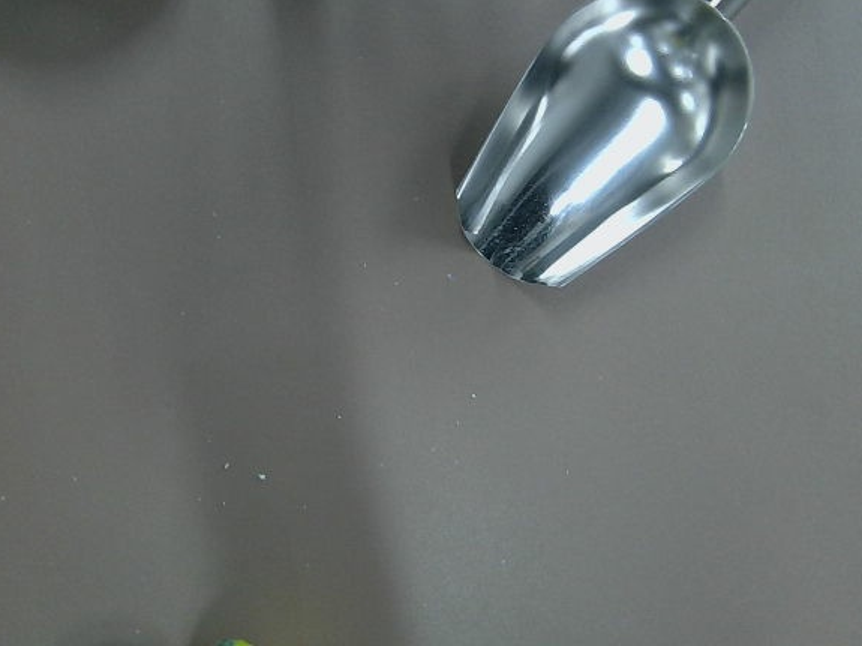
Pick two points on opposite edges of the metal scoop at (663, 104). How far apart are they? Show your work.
Real size ~ 9.9 cm
Edge pixels: (563, 24), (728, 156)
Size in the image = sqrt((728 - 563)**2 + (156 - 24)**2) = 211 px
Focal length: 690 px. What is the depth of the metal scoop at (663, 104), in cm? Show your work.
Distance = focal length * real size / size in the image = 690 * 9.9 / 211 = 32.4 cm
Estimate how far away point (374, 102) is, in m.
0.36
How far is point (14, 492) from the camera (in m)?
0.37
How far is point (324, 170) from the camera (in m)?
0.36
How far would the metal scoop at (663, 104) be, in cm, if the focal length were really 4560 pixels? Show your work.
Distance = focal length * real size / size in the image = 4560 * 9.9 / 211 = 214.0 cm
